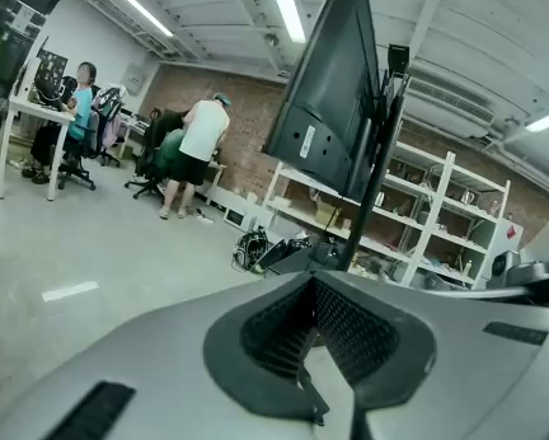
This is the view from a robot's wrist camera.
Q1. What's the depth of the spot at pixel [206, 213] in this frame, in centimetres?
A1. Its depth is about 304.1cm.

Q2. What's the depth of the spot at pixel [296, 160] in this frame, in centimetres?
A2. Its depth is about 34.1cm.

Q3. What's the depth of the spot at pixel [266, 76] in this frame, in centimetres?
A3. Its depth is about 285.6cm.

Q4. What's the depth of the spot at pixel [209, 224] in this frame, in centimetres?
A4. Its depth is about 267.2cm.

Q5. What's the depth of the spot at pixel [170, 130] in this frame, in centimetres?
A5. Its depth is about 263.8cm.

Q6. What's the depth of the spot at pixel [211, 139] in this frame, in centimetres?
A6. Its depth is about 213.7cm.

